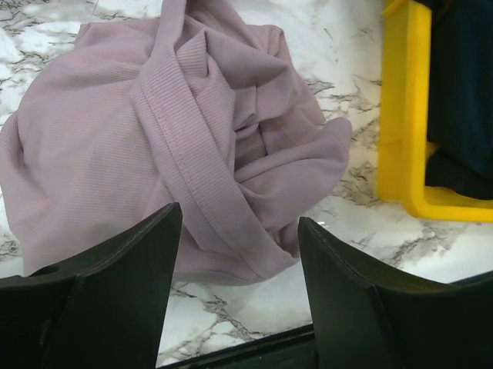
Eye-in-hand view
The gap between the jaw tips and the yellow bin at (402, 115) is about 0.181 meters.
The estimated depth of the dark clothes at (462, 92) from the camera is 0.239 meters.
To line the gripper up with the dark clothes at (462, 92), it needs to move 0.178 meters right.
